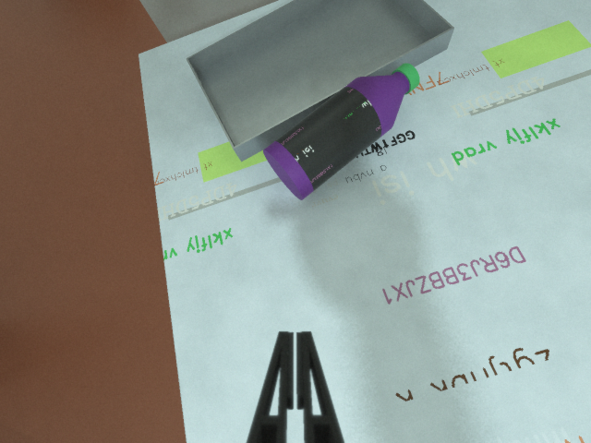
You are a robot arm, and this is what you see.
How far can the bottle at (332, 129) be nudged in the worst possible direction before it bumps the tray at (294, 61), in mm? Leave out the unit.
10
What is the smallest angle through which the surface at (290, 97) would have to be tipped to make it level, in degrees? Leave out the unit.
0
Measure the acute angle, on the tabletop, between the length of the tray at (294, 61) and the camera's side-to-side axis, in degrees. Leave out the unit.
27
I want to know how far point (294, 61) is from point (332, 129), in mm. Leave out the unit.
184
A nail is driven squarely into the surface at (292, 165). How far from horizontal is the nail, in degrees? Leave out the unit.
64
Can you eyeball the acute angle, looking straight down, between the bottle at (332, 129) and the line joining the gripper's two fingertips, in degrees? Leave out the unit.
38
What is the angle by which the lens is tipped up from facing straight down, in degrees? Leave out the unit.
22
